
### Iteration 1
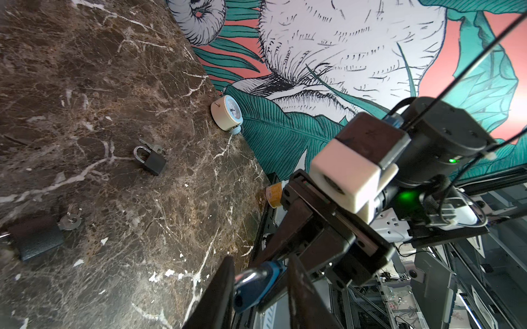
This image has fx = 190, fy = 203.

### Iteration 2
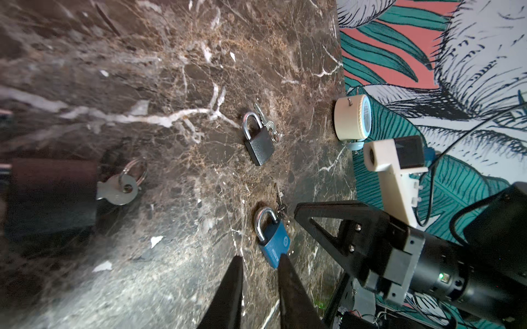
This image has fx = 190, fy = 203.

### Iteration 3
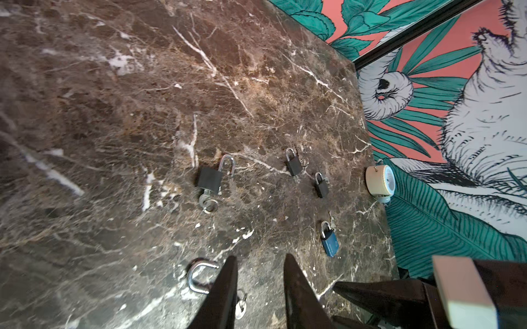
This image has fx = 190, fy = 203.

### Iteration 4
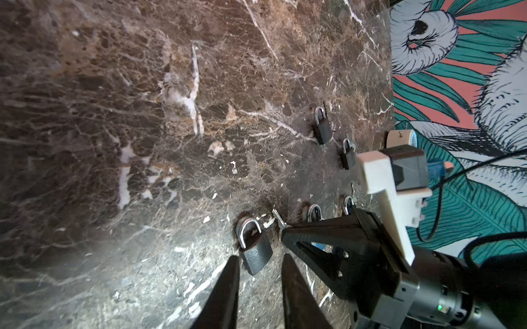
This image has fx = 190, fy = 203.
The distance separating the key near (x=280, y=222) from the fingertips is 0.129 m.
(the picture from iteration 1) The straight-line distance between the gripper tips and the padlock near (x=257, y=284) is 0.047 m.
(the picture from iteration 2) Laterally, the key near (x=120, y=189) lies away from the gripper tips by 0.080 m to the left.
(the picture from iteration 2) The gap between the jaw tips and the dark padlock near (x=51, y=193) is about 0.100 m.
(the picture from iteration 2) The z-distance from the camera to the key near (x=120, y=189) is 0.109 m.
